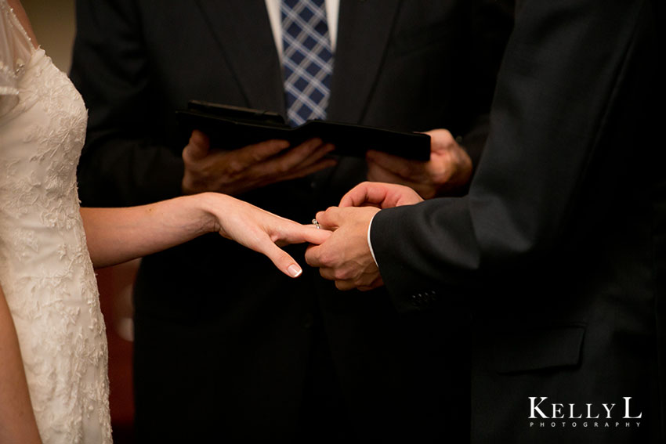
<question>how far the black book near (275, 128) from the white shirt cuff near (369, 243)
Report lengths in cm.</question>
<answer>17.4 centimeters</answer>
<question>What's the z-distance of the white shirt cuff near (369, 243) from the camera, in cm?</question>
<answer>126.1 centimeters</answer>
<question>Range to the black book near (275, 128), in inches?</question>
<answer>50.5 inches</answer>
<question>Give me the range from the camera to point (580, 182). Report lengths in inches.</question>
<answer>44.1 inches</answer>
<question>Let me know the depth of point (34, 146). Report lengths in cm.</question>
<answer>112.1 centimeters</answer>
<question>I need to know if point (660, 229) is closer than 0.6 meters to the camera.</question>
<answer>No</answer>
